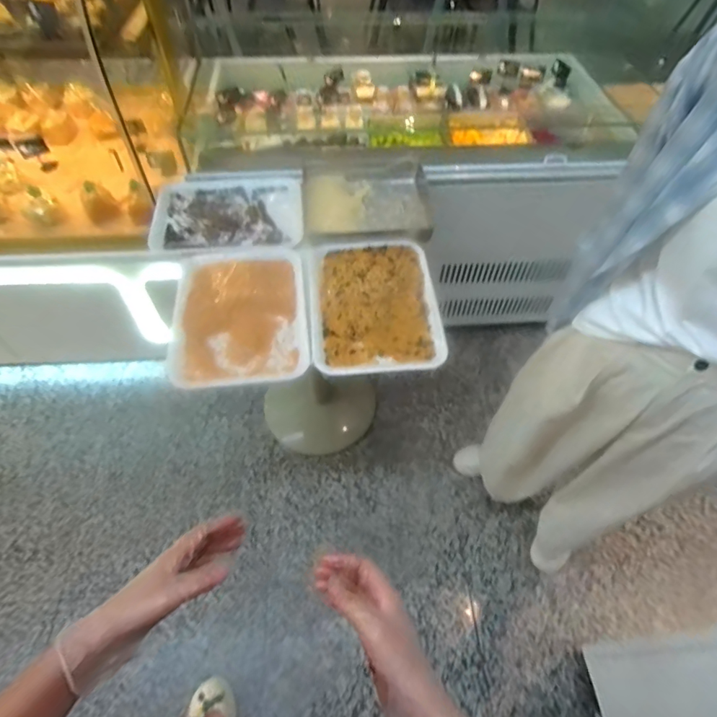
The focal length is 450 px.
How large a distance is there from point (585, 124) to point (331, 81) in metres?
1.032

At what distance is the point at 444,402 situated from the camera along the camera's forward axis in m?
1.812

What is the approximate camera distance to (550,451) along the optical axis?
1.088m

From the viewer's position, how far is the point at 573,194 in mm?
1505

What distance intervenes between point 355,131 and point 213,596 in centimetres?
163.2

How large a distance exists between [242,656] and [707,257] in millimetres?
1473

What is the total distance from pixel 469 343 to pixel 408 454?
597 millimetres

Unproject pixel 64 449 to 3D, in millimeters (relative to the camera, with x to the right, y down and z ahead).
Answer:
(-1157, 356, 1767)

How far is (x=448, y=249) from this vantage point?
1591 mm

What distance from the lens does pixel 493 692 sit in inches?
48.96

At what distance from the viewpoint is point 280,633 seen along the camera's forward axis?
1.343 m

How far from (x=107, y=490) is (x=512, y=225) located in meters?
1.732

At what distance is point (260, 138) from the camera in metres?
1.633

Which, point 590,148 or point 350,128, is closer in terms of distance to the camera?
point 350,128

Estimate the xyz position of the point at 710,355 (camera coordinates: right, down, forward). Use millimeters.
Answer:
(505, -5, 645)

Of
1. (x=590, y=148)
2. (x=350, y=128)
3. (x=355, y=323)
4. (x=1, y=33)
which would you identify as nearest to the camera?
(x=355, y=323)

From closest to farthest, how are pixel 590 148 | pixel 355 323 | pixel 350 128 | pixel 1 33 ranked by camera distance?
pixel 355 323 < pixel 1 33 < pixel 350 128 < pixel 590 148

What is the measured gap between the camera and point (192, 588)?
44.0 centimetres

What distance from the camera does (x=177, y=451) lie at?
5.506 ft

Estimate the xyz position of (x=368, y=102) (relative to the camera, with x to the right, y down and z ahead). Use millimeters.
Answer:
(43, -1040, 1826)

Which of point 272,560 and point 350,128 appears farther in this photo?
point 350,128

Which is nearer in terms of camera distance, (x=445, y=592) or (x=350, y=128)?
(x=445, y=592)

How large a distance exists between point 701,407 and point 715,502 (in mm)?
1203
